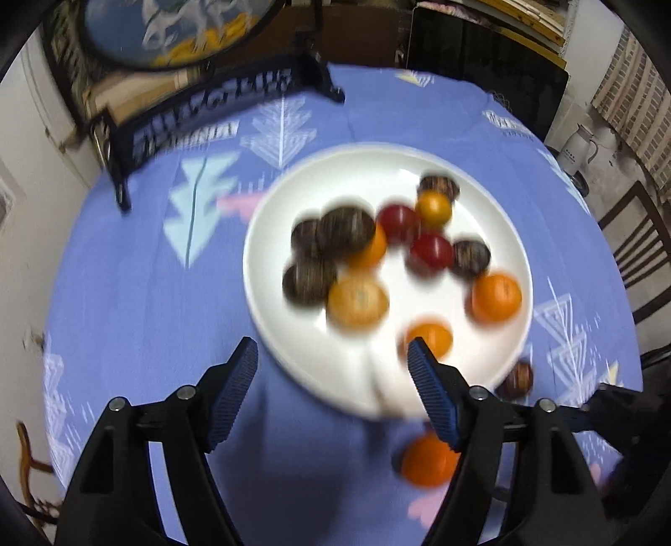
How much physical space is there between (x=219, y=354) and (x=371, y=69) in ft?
2.059

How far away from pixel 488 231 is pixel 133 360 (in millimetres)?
371

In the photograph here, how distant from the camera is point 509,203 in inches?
10.65

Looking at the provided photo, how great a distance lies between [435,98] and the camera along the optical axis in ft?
1.286

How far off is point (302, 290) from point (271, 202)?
8.6 centimetres

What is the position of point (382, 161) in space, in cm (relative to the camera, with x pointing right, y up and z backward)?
(5.4, 12.2, -25.4)

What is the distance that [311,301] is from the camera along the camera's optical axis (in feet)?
0.602

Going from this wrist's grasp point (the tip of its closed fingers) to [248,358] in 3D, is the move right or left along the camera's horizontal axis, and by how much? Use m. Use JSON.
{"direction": "left", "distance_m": 0.037}

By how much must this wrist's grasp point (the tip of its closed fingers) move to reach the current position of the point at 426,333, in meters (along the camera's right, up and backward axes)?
(0.063, -0.004, -0.031)

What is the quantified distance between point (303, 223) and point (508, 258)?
0.651ft

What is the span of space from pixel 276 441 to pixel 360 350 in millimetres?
94

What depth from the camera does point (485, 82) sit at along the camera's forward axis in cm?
90.7

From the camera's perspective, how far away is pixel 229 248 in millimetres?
230

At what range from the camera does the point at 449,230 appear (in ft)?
0.781

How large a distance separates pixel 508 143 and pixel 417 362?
446 mm

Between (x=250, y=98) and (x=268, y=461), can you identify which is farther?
(x=250, y=98)

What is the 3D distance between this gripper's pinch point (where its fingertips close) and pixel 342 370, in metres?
0.055

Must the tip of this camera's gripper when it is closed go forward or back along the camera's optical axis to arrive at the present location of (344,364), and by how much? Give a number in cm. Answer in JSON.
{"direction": "forward", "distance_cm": 4.9}

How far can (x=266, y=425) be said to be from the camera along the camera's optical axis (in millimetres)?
165

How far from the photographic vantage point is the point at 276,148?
0.300 meters

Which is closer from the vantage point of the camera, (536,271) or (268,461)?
(268,461)

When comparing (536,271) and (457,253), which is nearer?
(457,253)

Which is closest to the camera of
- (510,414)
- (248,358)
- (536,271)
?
(510,414)

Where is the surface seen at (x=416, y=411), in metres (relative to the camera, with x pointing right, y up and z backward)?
(0.054, -0.086, -0.142)

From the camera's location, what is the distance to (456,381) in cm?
7.9

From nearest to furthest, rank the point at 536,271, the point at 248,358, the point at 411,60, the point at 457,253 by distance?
1. the point at 248,358
2. the point at 457,253
3. the point at 536,271
4. the point at 411,60

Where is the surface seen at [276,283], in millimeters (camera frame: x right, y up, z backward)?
(-43, -6, -197)
